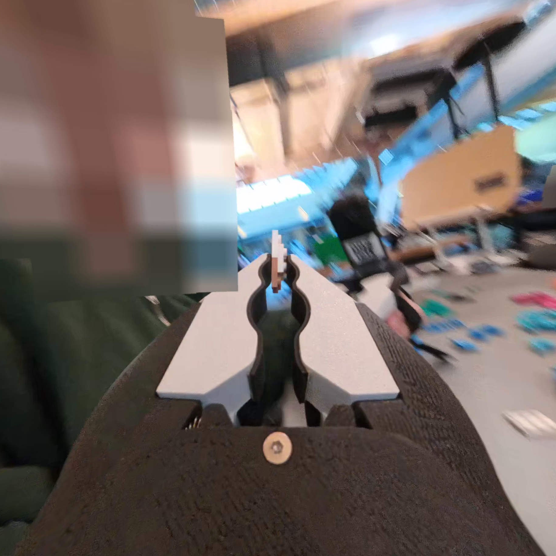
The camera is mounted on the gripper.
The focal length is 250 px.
Query: In terms of distance to the camera, which is greater: the surface at (420, 189) or the surface at (72, 324)?
Result: the surface at (420, 189)
Query: Tell me the distance from the camera to the surface at (420, 378).
Result: 0.067 meters
Query: Estimate the real-world distance between the surface at (420, 378) and the surface at (420, 189).
Result: 0.977 meters
Query: What's the depth of the surface at (317, 364) in this frame?
Result: 0.072 meters
Query: Which object has the greater depth, the surface at (272, 8) or the surface at (497, 390)?
Result: the surface at (272, 8)
Query: Estimate the camera's range to the surface at (546, 93).
Result: 4.232 meters
Query: how far away is the surface at (497, 390) from the surface at (72, 324)
Result: 0.395 meters
